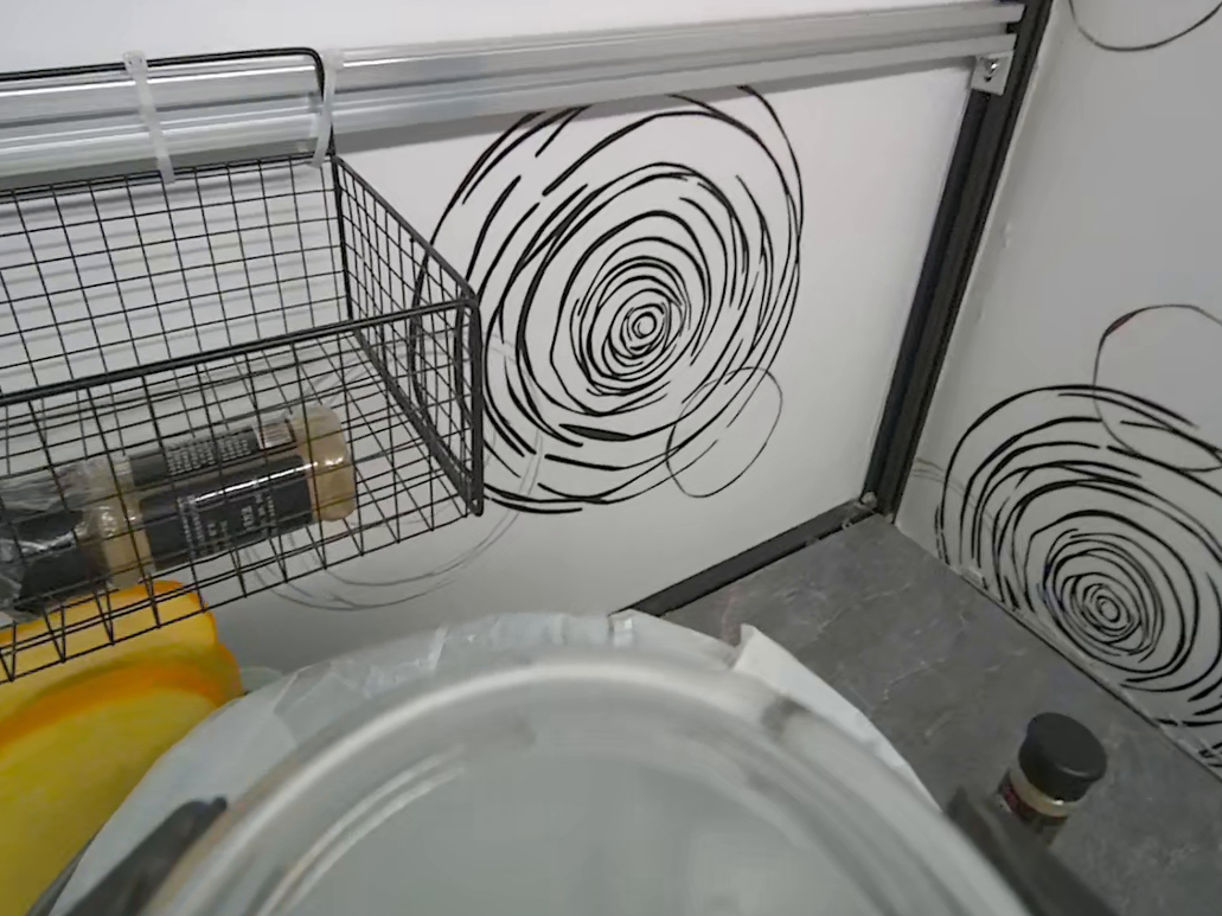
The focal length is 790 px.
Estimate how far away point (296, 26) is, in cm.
36.1
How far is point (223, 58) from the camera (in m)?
0.325
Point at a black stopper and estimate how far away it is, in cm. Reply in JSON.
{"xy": [1057, 757], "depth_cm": 44.8}
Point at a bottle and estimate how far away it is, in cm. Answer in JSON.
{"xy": [102, 520], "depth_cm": 24.1}
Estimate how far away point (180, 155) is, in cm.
33.2
